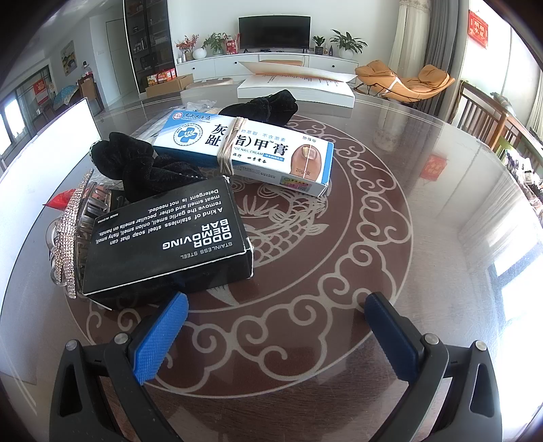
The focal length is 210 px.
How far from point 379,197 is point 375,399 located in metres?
0.155

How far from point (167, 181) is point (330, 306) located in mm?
128

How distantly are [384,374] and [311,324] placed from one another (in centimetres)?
5.5

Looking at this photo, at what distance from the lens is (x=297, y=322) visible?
0.355 feet

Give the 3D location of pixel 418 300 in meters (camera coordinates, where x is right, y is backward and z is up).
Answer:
(0.097, -0.111, -0.045)

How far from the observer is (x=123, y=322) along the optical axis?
0.102m

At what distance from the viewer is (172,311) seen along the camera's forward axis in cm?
9.1

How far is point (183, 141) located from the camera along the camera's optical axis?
0.456ft

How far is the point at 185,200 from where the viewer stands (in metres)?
0.114

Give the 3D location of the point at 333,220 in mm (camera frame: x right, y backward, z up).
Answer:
(43, -150, 9)

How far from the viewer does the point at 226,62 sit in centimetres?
197.1

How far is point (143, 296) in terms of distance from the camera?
9.8 cm

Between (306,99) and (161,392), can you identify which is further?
(306,99)

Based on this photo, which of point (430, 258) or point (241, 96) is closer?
point (430, 258)

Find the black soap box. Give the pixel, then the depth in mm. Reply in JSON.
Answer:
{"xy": [166, 238], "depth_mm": 99}

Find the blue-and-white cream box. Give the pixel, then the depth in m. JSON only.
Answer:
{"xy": [251, 153], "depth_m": 0.142}

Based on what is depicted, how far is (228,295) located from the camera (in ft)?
0.384

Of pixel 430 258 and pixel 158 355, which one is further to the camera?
pixel 430 258

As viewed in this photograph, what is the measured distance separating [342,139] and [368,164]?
0.052 meters
